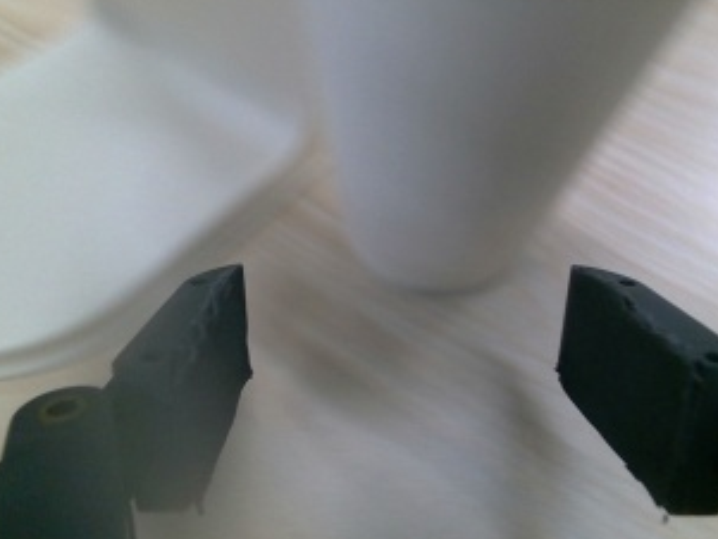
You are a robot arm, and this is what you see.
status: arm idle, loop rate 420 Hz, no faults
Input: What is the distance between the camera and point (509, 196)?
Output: It's 104 mm away.
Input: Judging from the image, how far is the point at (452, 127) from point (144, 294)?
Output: My estimate is 89 mm.
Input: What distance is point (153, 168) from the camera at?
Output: Approximately 154 mm.
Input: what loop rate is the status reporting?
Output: 420 Hz
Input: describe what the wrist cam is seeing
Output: Two dark gripper fingers are open over a light wood-grain surface, with a blurry pale tapered object between them and a white, round-cornered object on the left.
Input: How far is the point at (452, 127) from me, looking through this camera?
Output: Around 81 mm.
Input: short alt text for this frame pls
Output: Open gripper near a pale tapered object
